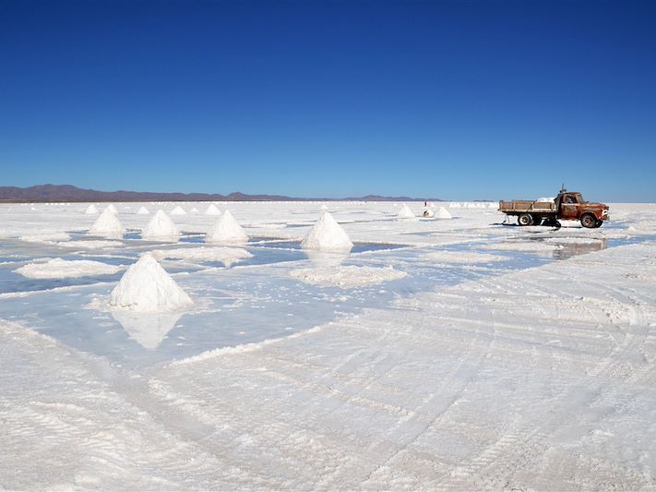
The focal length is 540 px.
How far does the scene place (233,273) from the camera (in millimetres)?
11096

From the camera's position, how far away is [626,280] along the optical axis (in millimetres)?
10310

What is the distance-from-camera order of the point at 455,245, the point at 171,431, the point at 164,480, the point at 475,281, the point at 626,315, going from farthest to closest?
1. the point at 455,245
2. the point at 475,281
3. the point at 626,315
4. the point at 171,431
5. the point at 164,480

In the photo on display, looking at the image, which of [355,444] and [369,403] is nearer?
[355,444]

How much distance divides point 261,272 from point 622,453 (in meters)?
8.47

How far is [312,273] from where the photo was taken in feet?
35.6

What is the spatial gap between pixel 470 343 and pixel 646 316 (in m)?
3.06

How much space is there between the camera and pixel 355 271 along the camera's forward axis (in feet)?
35.7

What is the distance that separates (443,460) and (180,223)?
29.8 m

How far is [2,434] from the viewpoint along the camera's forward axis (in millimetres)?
3569

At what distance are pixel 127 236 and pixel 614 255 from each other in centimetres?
1734

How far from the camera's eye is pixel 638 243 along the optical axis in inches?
723

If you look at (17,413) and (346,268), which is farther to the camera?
(346,268)

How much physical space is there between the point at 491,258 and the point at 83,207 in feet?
245

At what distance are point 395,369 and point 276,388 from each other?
115cm

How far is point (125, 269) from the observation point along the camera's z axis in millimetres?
11812

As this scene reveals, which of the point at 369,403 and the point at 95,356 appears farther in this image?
the point at 95,356

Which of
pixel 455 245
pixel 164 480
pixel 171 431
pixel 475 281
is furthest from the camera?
pixel 455 245

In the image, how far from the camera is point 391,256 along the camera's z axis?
1449 centimetres

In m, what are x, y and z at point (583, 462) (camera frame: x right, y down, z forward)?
(1.55, 1.31, 3.30)

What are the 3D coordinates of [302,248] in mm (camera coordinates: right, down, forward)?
(-793, 87, 16472)

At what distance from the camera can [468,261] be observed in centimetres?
1317

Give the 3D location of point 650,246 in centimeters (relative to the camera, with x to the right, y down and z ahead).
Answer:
(1025, 0, 1735)
